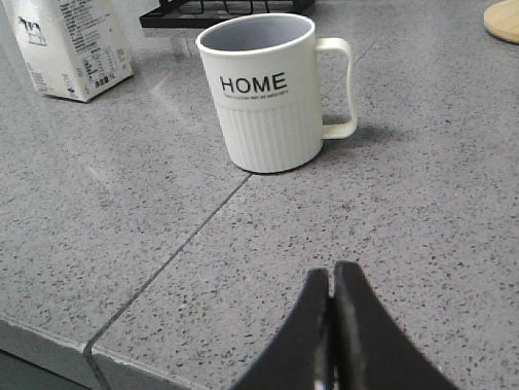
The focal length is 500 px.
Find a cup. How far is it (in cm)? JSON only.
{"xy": [259, 58], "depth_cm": 32.3}
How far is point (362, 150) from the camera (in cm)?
39.3
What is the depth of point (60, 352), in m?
0.27
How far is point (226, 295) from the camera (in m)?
0.28
